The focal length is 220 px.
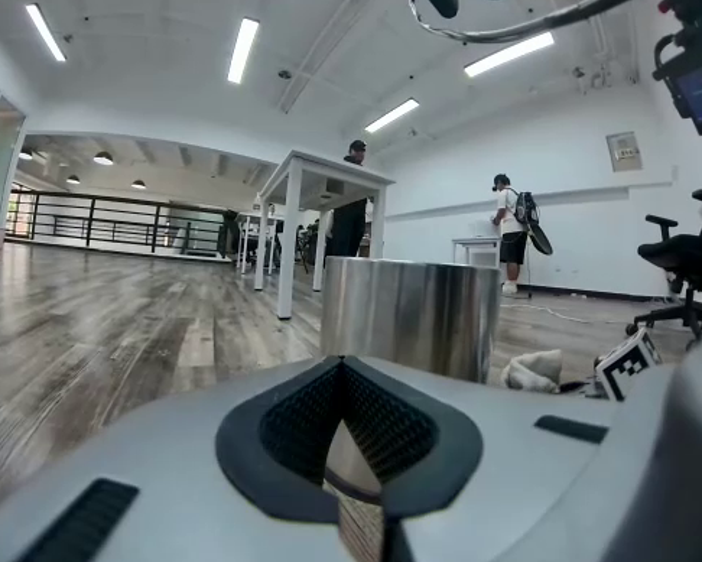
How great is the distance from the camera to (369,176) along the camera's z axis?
1.06m

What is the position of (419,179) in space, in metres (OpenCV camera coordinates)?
(1.557, -2.224, 4.458)

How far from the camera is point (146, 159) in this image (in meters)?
3.73

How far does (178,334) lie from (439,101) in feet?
15.71

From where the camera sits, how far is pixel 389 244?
5.43m

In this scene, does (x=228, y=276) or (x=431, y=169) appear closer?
(x=228, y=276)

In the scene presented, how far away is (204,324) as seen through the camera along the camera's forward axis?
735 millimetres

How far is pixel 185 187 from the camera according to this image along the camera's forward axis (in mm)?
4448

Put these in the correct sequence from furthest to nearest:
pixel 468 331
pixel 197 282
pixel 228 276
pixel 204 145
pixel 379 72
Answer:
pixel 204 145
pixel 379 72
pixel 228 276
pixel 197 282
pixel 468 331

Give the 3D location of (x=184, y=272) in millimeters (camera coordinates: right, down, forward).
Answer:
(-1726, -54, 1921)

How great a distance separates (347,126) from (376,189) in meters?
4.29

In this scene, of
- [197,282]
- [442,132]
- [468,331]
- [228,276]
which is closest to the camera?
[468,331]

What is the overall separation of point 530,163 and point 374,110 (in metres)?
3.04

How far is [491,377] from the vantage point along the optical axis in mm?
530

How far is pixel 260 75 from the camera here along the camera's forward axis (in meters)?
2.68

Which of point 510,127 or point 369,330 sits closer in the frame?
point 369,330

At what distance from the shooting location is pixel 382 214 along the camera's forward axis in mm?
1154

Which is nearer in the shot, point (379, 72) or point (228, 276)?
point (228, 276)

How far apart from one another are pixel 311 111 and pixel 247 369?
5009 millimetres

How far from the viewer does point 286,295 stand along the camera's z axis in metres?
0.95

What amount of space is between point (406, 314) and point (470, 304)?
0.06 metres

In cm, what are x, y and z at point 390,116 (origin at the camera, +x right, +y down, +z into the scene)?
(71.7, -278.1, 309.5)

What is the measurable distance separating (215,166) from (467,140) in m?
5.91
